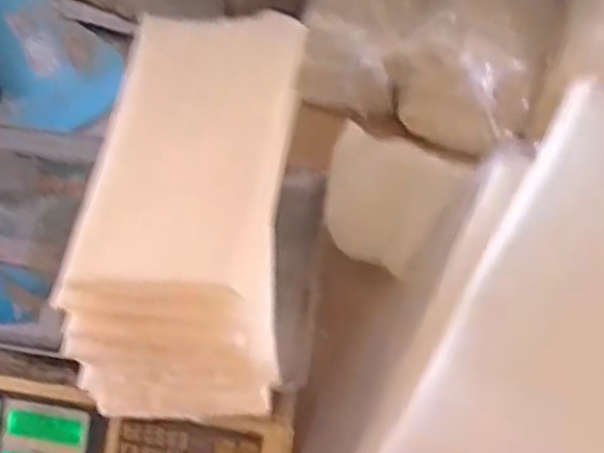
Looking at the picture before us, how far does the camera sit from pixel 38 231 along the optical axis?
59.0 cm

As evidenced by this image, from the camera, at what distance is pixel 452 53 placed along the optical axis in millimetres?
780

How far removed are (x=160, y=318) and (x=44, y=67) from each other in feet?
1.578

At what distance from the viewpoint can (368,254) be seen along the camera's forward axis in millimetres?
681

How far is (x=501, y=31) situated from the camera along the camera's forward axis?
0.805 meters

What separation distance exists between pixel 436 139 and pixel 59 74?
1.390 feet

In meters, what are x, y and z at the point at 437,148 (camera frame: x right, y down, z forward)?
(0.146, -0.080, 0.832)

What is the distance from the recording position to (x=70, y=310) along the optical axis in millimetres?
412

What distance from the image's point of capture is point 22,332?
0.504 metres

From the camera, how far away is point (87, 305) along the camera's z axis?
41.0cm

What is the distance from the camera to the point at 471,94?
2.582 feet

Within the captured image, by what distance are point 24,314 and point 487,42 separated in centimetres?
54.2

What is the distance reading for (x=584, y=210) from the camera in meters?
0.555

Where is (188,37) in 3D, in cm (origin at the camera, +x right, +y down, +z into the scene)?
(-8.5, -13.3, 53.3)

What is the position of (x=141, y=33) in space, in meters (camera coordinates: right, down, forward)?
(-0.120, -0.138, 0.538)

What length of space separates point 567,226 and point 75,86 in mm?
540
